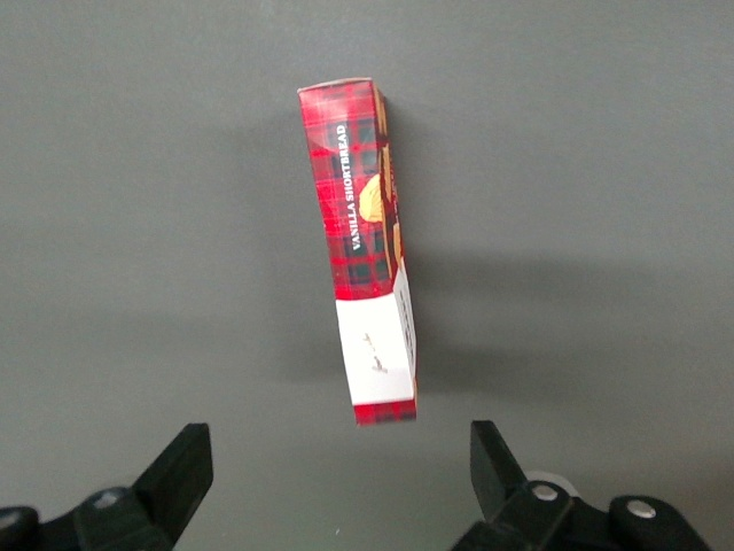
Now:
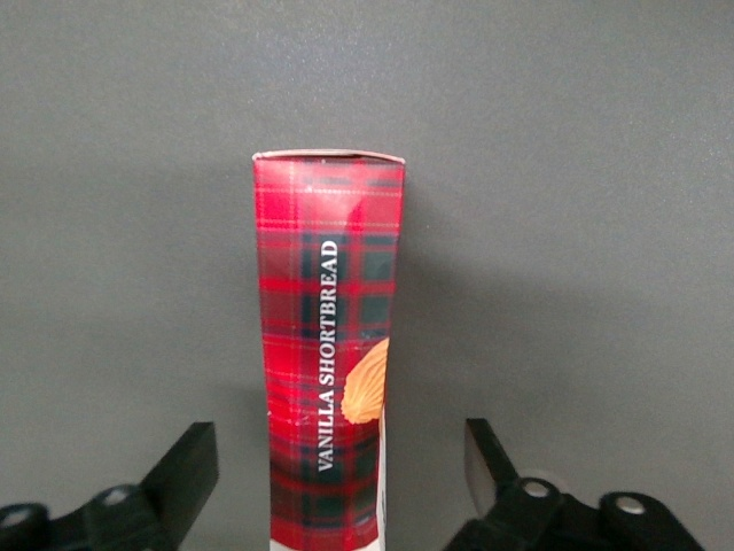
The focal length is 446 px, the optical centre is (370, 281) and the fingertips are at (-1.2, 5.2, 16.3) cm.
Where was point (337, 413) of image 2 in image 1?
[357, 215]
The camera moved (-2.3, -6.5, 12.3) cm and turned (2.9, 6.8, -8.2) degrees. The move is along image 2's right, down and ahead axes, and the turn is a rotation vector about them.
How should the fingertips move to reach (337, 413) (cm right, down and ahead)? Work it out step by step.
Match in image 1: (357, 215)
Lens distortion: small
Corrected for the turn = (357, 215) rotated by (-2.9, -6.8, 8.2) degrees = (312, 232)
Shift in y = 232 - 413 = -181 px
Pixels from centre = 232 - 281 = -49 px
Depth = (focal length · move down - pixels from centre · move ahead) / shift = (446 · (-6.5) - (-49) · 12.3) / (-181) = (-2899 - (-602.7)) / (-181) = -2296.3 / (-181) = 12.7 cm
Right of the camera = (x - centre x) · depth / focal length = (337 - 370) · 12.7 / 446 = -0.9 cm
Down from the camera = (y - centre y) · depth / focal length = (413 - 281) · 12.7 / 446 = 3.8 cm
From the fingertips = (right, down, depth) - fingertips = (-0.9, 3.8, 12.7) - (-1.2, 5.2, 16.3) = (0.3, -1.4, -3.6) cm
Between the fingers? no
